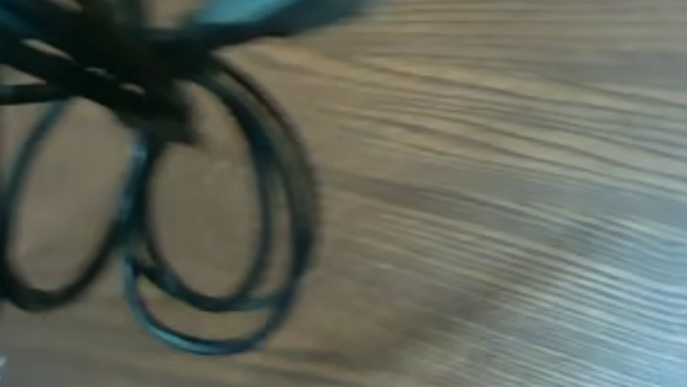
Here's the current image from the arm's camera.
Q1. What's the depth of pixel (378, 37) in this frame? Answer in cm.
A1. 44.0 cm

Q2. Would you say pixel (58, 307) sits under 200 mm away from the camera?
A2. No

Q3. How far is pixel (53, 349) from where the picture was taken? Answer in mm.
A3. 453 mm

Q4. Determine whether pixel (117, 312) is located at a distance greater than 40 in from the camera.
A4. No

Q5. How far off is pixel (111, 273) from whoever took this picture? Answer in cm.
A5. 45.6 cm

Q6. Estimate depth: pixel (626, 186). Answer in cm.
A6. 34.5 cm

